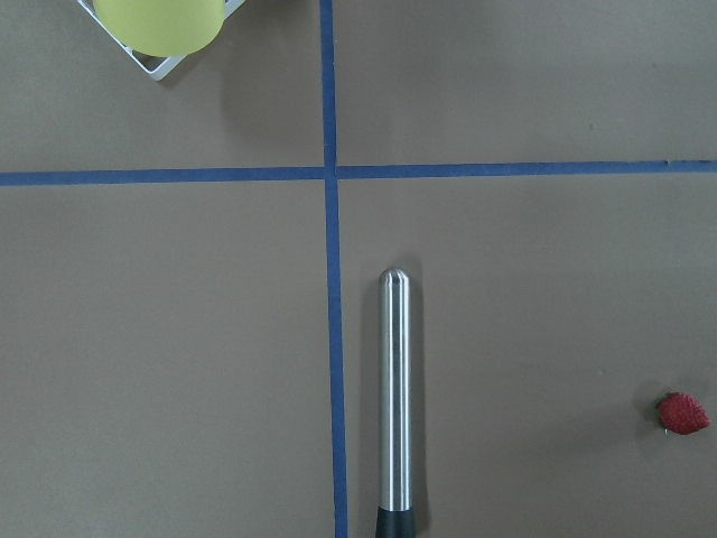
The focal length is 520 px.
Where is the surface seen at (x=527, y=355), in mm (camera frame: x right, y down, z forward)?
(129, 64, 399)

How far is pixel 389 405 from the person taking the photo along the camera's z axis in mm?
379

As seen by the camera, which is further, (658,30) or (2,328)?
(658,30)

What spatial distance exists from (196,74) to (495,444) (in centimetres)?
35.9

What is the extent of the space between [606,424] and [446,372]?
13.1cm

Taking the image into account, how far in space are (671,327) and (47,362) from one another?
0.473 m

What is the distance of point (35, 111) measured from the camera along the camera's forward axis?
1.259 ft

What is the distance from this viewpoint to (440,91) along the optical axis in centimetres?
39.9

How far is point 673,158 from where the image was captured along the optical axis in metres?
0.408

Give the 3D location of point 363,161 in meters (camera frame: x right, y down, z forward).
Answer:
(0.003, -0.084, 0.395)

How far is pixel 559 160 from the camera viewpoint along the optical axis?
403 millimetres

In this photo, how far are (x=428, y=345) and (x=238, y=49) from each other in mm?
265

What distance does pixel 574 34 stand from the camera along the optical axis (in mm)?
406

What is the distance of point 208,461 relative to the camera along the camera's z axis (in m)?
0.385

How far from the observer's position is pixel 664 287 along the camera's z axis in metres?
0.405

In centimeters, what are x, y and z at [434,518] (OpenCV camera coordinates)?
(5.7, 18.6, 39.3)

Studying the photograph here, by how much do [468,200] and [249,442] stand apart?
0.246 m

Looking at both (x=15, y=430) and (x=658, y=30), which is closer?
(x=15, y=430)

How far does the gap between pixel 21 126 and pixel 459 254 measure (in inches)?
13.37

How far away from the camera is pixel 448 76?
0.400 metres
